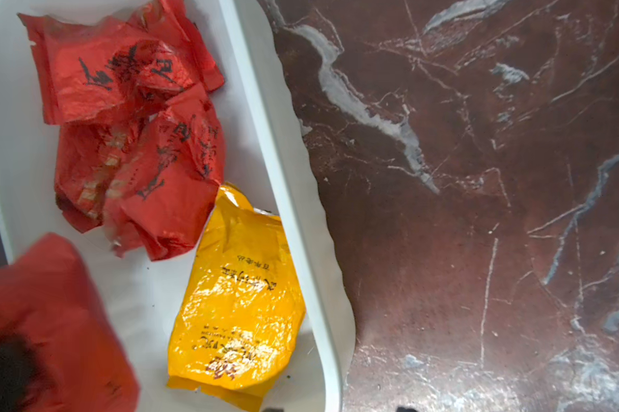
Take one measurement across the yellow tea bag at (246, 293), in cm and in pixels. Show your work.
Physical span ≈ 9.6 cm
Edges: (216, 396), (270, 215)
Span in pixels = √((270 − 216)² + (396 − 215)²) = 189 px
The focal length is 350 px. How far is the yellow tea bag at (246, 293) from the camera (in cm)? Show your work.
Depth = focal length × physical span / span in pixels = 350 × 9.6 / 189 = 17.8 cm
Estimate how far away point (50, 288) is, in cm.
14.8
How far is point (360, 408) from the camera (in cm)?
19.7
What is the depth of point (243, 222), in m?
0.174
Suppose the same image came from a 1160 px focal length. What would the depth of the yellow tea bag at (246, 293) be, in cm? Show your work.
Depth = focal length × physical span / span in pixels = 1160 × 9.6 / 189 = 58.9 cm
